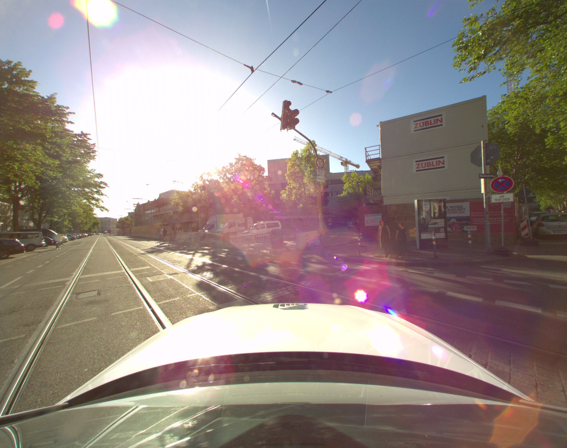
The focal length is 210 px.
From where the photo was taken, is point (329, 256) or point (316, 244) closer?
point (329, 256)

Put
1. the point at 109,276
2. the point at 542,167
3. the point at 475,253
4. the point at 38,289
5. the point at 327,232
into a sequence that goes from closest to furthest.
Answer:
the point at 38,289 < the point at 109,276 < the point at 475,253 < the point at 327,232 < the point at 542,167

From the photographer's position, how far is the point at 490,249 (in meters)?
8.45

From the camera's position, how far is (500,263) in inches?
272

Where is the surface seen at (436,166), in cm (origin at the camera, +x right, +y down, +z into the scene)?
(1010, -375, 1438)

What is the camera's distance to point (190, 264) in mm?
9449

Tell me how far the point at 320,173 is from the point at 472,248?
782cm

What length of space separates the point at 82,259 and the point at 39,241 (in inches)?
660

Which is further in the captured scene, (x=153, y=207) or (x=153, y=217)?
(x=153, y=217)

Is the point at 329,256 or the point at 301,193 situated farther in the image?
the point at 301,193

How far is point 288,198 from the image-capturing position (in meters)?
37.8

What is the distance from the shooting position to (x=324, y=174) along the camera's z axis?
11.2 metres

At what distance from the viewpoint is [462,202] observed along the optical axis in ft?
40.4

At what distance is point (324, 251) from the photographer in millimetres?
11817

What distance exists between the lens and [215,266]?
8.80m

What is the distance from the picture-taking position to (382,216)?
48.9ft

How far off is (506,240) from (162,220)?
6864cm

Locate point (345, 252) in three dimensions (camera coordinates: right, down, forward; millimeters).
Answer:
(3020, 1504, 11020)

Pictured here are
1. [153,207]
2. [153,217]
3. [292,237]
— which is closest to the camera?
[292,237]

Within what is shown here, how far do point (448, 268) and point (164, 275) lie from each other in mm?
9331

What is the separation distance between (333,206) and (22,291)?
60623 mm

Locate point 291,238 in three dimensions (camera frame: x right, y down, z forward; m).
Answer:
(0.39, 1.53, 21.15)

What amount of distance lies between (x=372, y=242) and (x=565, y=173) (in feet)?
171
